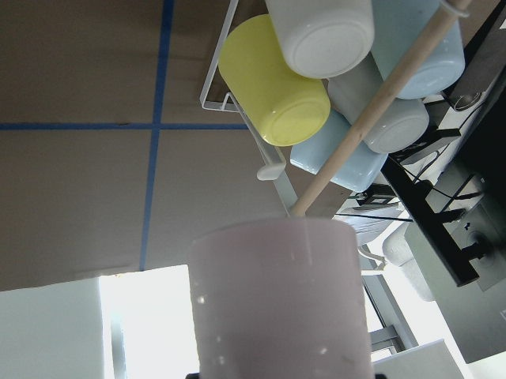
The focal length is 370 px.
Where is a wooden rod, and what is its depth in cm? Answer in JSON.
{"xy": [443, 19], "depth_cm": 21.8}
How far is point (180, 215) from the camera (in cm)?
62.4
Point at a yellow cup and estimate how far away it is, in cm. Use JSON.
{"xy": [287, 104], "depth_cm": 25.4}
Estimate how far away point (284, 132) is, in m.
0.28
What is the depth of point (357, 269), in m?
0.13
